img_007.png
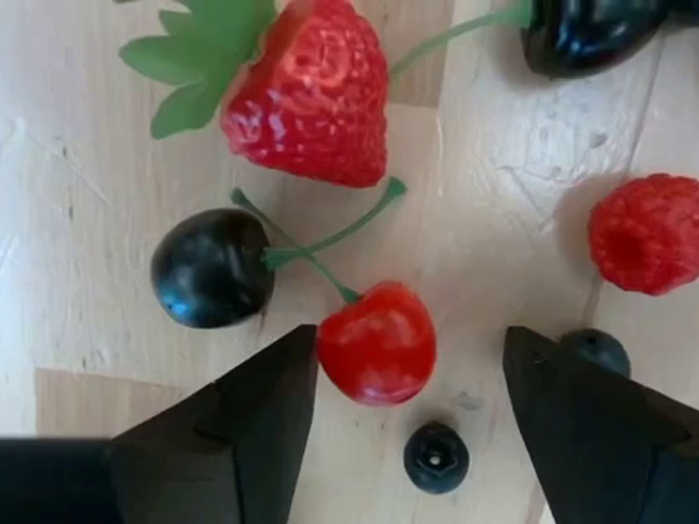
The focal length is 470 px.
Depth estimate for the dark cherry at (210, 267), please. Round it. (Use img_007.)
About 9 centimetres.
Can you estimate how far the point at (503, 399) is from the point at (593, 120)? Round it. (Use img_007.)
About 7 centimetres.
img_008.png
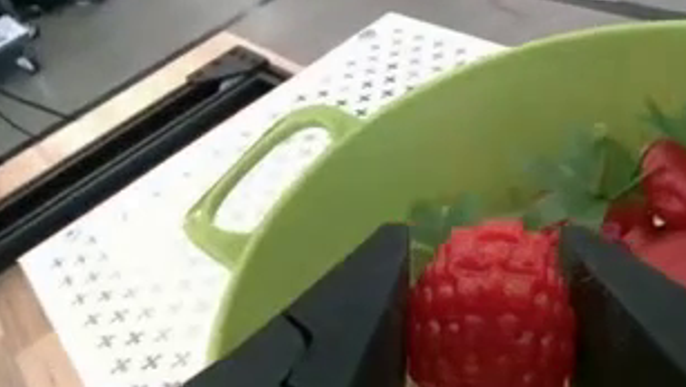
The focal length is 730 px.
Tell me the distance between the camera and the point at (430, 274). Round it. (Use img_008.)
About 10 centimetres.
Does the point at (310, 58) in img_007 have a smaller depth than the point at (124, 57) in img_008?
Yes.
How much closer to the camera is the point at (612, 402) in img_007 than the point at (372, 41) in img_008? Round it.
30 centimetres.
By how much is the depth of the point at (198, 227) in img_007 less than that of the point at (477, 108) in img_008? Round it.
10 centimetres.
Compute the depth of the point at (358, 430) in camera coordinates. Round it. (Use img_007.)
About 12 centimetres.
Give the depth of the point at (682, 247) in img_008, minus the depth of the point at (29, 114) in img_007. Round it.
4 centimetres.
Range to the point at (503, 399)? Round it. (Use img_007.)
About 11 centimetres.
